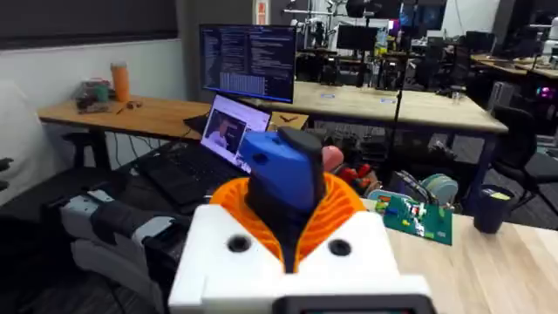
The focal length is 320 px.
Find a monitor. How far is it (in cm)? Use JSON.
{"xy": [248, 51], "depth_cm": 159.2}
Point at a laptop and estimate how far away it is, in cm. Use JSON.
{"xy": [187, 171], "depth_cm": 101.0}
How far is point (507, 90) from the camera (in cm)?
425.8
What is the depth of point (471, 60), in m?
5.12
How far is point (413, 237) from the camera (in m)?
0.74
